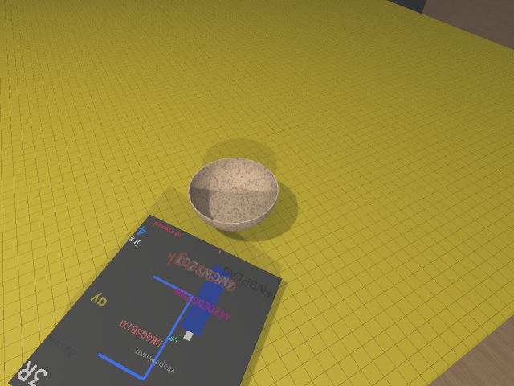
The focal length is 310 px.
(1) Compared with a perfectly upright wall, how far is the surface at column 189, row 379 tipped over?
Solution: Approx. 80°
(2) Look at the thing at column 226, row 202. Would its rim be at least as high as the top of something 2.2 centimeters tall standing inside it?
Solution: Yes
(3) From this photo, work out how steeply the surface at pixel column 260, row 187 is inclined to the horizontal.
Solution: Approx. 51°
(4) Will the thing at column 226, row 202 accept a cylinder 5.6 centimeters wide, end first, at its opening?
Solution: Yes
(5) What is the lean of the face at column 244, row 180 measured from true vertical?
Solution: Approx. 40°
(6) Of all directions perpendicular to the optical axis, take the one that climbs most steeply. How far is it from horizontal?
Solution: Approx. 42°
